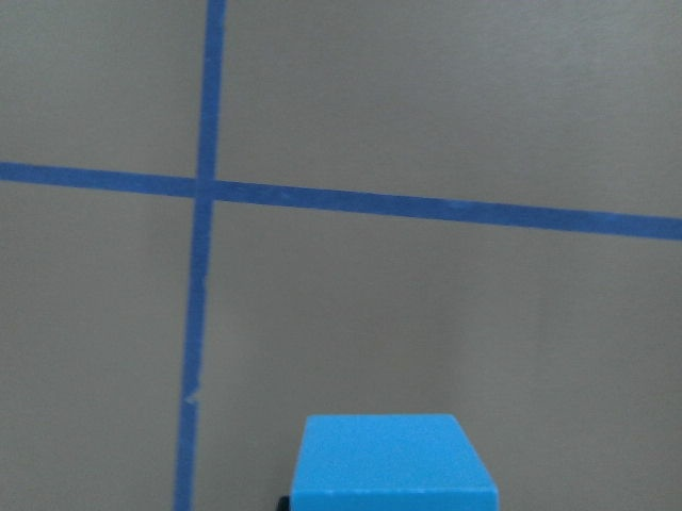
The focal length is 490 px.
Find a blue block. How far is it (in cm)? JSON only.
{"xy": [360, 462], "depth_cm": 12.1}
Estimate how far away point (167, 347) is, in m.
0.25
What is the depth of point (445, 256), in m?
0.23
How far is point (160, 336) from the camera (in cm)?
25.0
